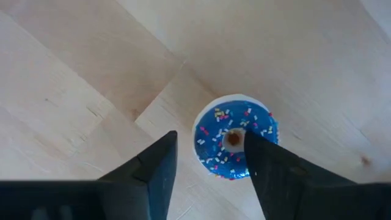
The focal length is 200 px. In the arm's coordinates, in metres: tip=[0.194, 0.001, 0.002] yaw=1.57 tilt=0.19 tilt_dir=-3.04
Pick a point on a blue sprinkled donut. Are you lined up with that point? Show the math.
Blue sprinkled donut: at (223, 138)
Where the gripper would land: (214, 143)
Error right in the image ≈ 0.004 m
Error up in the image ≈ 0.006 m
Image right, in the arm's axes = (cos(yaw), sin(yaw)) = (cos(1.57), sin(1.57)) = (0.001, 1.000)
Image up, in the arm's axes = (-sin(yaw), cos(yaw)) = (-1.000, 0.001)
Move = error right · image right + error up · image up = 0.004 · (0.001, 1.000) + 0.006 · (-1.000, 0.001) = (-0.006, 0.004) m
Target = tip + move = (0.194, 0.001) + (-0.006, 0.004) = (0.188, 0.005) m
Distance to move = √((-0.006)² + 0.004²) = 0.007 m
Lined up (within 0.02 m)? 0.007 < 0.02, so yes
